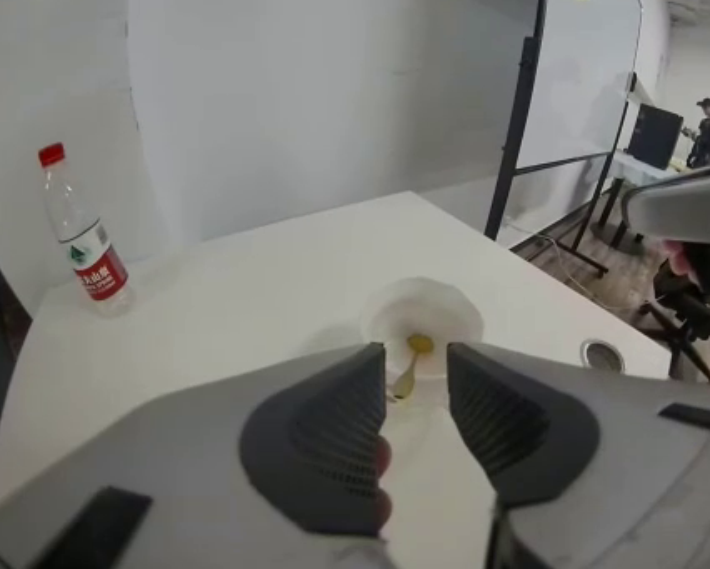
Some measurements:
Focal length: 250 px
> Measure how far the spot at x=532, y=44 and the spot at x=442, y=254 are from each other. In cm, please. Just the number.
52
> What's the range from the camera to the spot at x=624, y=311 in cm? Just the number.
105
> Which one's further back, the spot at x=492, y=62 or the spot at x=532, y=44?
spot at x=492, y=62
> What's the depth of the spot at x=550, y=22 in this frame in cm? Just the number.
26
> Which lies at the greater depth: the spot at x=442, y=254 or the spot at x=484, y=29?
spot at x=484, y=29
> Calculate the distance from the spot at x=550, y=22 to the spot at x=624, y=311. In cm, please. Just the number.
165
